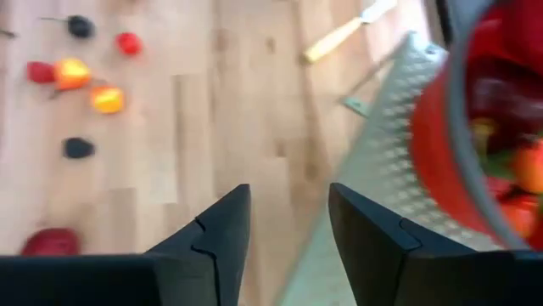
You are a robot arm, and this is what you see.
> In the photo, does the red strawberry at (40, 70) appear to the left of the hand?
yes
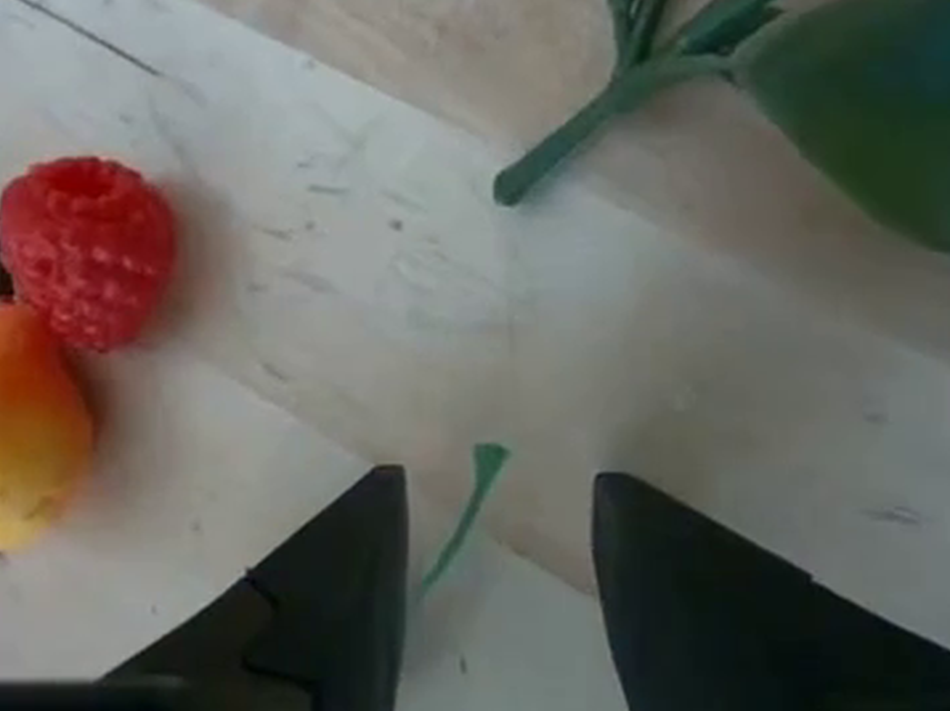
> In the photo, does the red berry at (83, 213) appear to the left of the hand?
yes
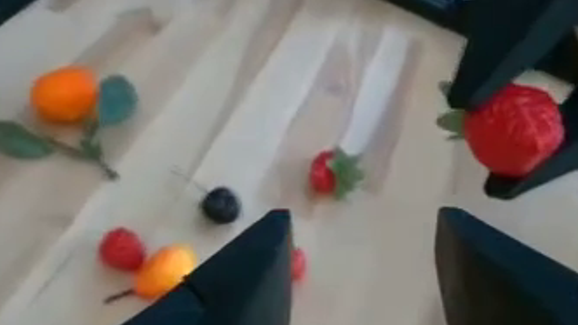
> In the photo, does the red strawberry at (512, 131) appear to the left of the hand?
no
